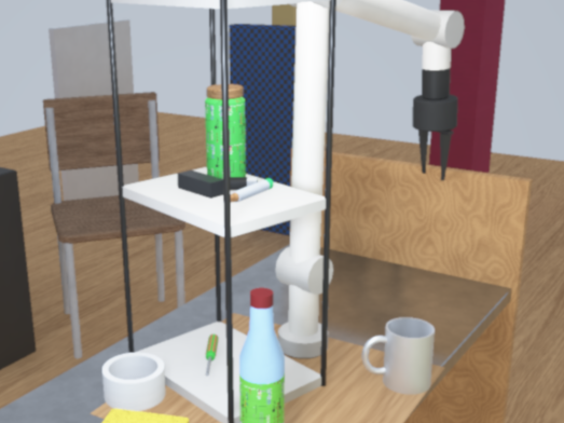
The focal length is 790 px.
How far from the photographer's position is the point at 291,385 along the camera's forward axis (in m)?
1.210

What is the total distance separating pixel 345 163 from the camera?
1.740 m

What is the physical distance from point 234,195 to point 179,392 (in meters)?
0.328

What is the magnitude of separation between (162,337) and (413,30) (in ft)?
2.265

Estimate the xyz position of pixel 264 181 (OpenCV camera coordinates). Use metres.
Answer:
(-0.026, -0.044, 1.175)

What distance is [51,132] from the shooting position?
9.280 ft

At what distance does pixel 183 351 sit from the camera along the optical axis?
51.53 inches

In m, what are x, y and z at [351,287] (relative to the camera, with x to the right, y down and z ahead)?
(0.139, 0.154, 1.613)

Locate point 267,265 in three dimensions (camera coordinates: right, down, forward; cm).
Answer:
(-3.1, 11.9, 171.9)

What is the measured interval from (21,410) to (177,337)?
303 millimetres

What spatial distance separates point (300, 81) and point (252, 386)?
46.8cm

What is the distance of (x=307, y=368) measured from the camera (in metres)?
1.262

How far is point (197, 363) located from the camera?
1271 mm

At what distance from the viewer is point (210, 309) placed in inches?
59.29

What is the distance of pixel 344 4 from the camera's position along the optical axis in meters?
1.221

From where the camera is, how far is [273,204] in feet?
3.676
